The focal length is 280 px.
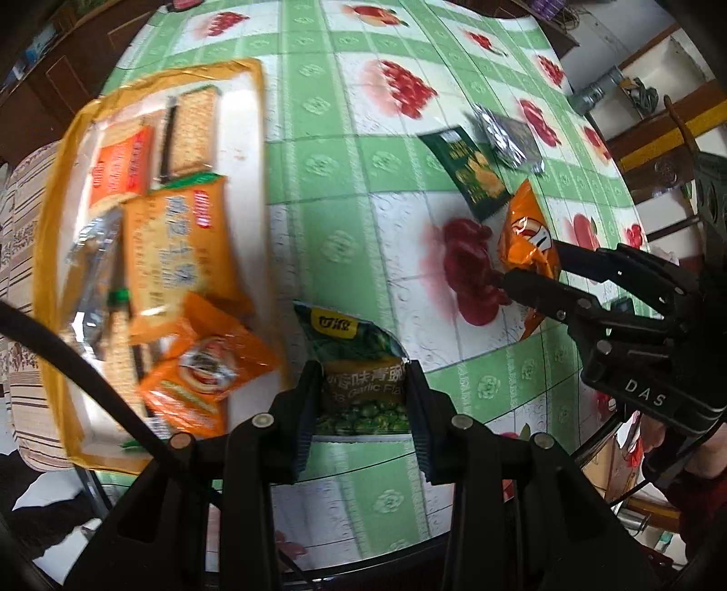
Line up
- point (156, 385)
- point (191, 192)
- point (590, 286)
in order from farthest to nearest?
point (590, 286), point (191, 192), point (156, 385)

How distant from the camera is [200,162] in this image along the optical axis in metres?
0.153

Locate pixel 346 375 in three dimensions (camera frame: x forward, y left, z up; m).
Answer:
(0.103, 0.005, -0.029)

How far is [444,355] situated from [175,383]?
179mm

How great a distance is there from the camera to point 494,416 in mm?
197

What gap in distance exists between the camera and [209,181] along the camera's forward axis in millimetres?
155

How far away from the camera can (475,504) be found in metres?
0.046

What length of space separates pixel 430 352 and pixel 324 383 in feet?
0.353

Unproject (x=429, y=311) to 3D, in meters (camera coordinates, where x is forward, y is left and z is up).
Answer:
(0.195, -0.049, -0.008)

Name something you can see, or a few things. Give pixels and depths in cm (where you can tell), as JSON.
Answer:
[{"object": "yellow tray", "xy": [261, 136], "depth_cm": 18.1}, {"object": "grey metal flask", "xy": [590, 93]}, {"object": "green pea snack packet", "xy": [359, 359], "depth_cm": 10.4}]

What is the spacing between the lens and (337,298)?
0.598 ft

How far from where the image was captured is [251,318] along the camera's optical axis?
166mm

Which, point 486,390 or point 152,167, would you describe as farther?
point 486,390

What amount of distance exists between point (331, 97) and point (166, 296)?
0.693 ft

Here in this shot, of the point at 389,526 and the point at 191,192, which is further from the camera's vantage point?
the point at 389,526

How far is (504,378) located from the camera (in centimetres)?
20.3

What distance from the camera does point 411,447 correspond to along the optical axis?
0.590 ft

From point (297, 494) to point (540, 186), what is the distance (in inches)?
14.53
